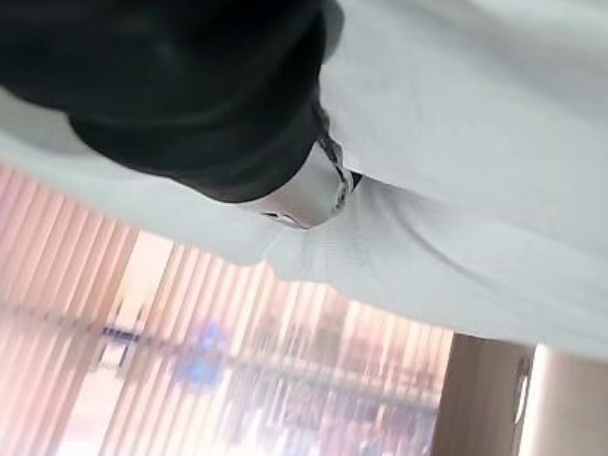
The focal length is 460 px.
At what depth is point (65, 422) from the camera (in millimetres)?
1849

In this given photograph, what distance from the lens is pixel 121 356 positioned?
1893 millimetres

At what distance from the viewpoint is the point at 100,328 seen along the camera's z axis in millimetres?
1896

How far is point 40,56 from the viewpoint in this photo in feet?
0.435

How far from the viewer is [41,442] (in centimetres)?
183.3

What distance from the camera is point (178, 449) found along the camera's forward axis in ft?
6.148

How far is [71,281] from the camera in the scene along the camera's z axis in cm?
190.3

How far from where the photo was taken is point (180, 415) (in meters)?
1.889

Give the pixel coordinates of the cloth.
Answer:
[607, 147]
